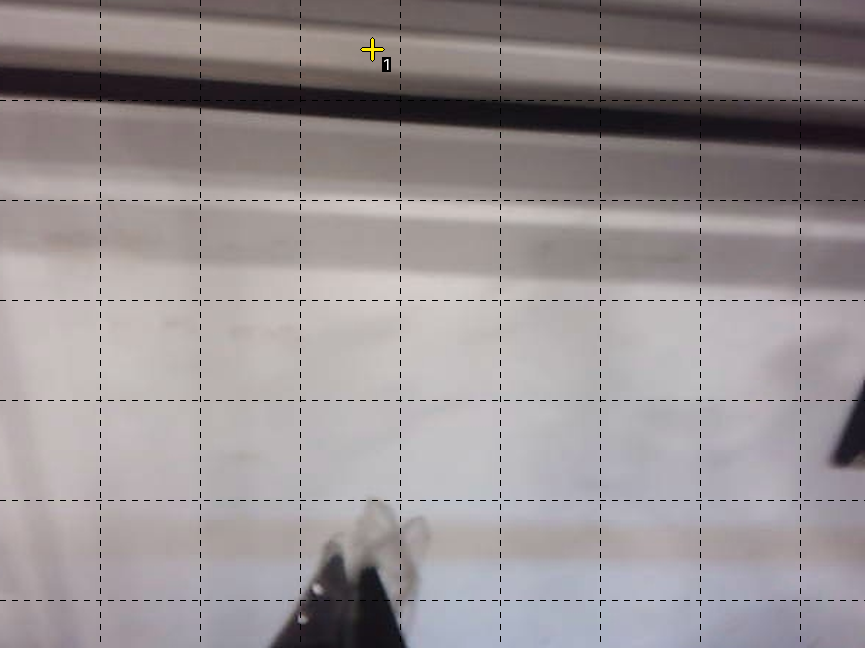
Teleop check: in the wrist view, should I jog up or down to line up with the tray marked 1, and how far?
1.8 inches up
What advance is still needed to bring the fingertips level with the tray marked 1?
7.5 inches
